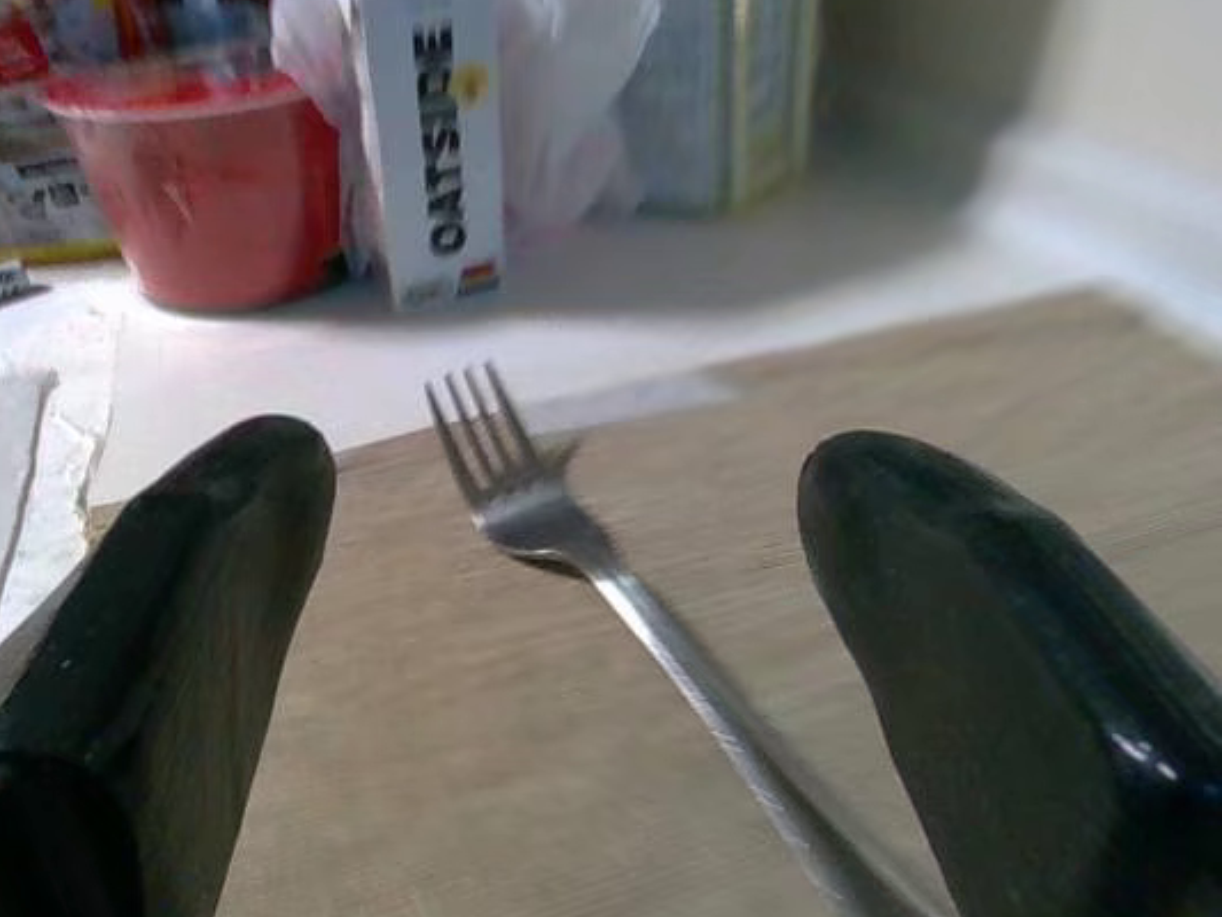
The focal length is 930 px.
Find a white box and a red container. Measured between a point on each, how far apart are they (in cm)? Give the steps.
White box: at (425, 28), depth ≈ 29.7 cm
Red container: at (209, 161), depth ≈ 32.5 cm
Gap in the image plane ≈ 8.6 cm
Depth gap = 32.5 - 29.7 = 2.8 cm
Distance = √(gap in the image plane² + depth gap²) = √(8.6² + 2.8²) = 9.0 cm
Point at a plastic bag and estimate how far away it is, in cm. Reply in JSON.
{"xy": [576, 5], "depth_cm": 31.2}
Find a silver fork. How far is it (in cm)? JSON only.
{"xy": [526, 512], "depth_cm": 24.0}
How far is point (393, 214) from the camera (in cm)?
32.7
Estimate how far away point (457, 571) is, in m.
0.224
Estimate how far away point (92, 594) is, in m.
0.067
